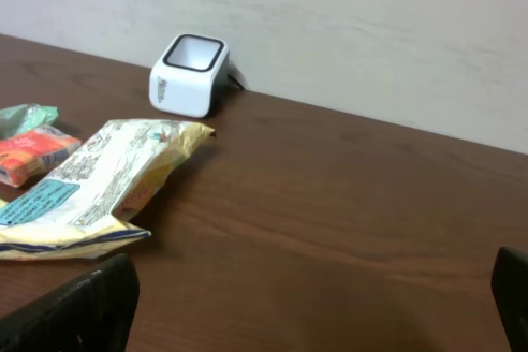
Drawing a vertical divider line midway between the white barcode scanner and the packet at x=58, y=223, which side of it is the packet at x=58, y=223 on, left or right?
Answer:
Left
If you stuck a marker halfway between the packet at x=58, y=223 and the white barcode scanner, which side of the marker would the packet at x=58, y=223 be on, right or left?
Answer:
Left
Advising a photographer using on-camera flash on two matching objects: which risks being underexposed, the packet at x=58, y=223 or the white barcode scanner?
Answer:
The white barcode scanner
If the photo is rotated 90 degrees clockwise, which ends up farther right: the white barcode scanner or the packet at x=58, y=223?
Answer:
The white barcode scanner
